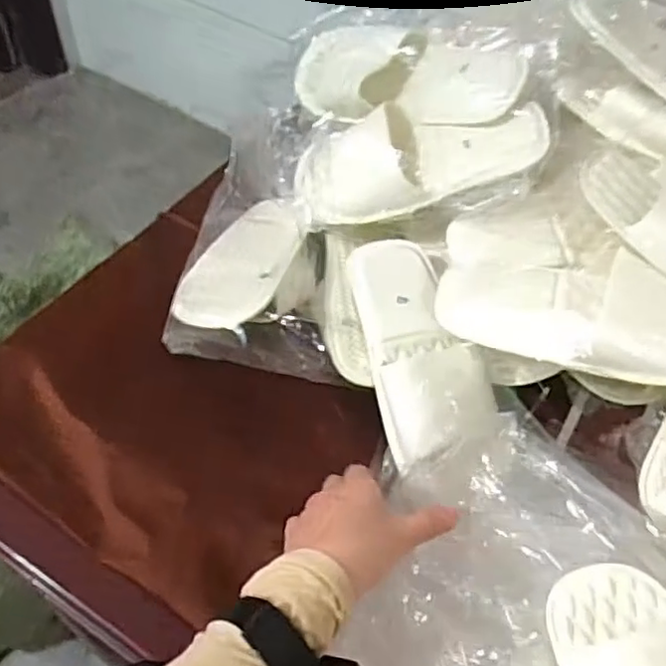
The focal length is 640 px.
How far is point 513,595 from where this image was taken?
44.3cm

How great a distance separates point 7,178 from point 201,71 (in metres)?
0.682

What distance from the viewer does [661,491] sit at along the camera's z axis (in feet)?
1.513

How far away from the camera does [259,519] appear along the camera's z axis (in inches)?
19.30

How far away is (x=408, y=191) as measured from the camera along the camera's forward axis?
56.1 centimetres

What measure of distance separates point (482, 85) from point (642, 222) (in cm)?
19.8

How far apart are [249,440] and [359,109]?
1.048 feet

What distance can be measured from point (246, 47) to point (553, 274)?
5.659ft

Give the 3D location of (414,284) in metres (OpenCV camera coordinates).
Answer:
(0.071, -0.042, 0.562)

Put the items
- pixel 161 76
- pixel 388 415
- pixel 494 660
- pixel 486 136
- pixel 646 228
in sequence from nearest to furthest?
pixel 494 660, pixel 646 228, pixel 388 415, pixel 486 136, pixel 161 76

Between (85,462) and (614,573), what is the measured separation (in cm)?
40.3

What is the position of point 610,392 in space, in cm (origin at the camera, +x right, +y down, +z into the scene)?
(25.1, 5.3, 57.9)

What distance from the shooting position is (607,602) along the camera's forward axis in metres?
0.443

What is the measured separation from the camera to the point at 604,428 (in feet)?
1.852

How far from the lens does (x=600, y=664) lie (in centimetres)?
41.3

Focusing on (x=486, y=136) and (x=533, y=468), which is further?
(x=486, y=136)

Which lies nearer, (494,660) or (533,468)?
(494,660)

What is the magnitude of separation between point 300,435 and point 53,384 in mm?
213

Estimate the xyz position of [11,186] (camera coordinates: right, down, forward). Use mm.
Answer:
(-902, -411, 1797)

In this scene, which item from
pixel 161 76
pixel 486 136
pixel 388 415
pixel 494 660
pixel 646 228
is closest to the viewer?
pixel 494 660

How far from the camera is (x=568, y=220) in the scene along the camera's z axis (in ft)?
1.816

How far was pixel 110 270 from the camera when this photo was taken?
2.015 feet

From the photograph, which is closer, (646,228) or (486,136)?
(646,228)
